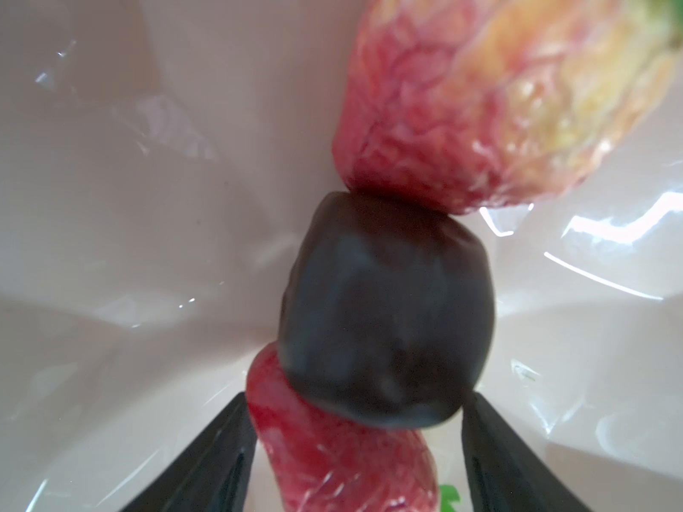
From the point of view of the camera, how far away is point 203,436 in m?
0.075

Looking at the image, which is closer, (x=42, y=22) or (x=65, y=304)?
(x=42, y=22)

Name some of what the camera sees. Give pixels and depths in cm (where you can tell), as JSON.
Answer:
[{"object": "paler strawberry", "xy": [495, 102]}, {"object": "red strawberry", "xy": [341, 457], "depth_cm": 7.6}]

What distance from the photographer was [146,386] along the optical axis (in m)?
0.098

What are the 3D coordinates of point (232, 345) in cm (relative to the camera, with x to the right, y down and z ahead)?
(-4.1, 3.1, 11.1)

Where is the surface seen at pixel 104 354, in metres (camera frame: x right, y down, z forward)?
(-0.071, 0.027, 0.090)

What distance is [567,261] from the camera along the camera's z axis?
98 millimetres

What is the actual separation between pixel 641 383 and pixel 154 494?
0.149 meters

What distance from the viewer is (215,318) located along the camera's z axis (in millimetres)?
106

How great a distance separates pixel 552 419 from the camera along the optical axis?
0.116 metres

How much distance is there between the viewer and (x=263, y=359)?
0.088 meters

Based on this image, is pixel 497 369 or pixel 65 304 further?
pixel 497 369

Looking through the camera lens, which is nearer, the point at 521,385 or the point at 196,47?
the point at 196,47

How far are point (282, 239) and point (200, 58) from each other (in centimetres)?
5.3

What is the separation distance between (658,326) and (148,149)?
6.40 inches

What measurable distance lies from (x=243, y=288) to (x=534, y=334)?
115 millimetres

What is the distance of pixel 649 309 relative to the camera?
0.093 metres

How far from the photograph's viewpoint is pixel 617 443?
10.4cm
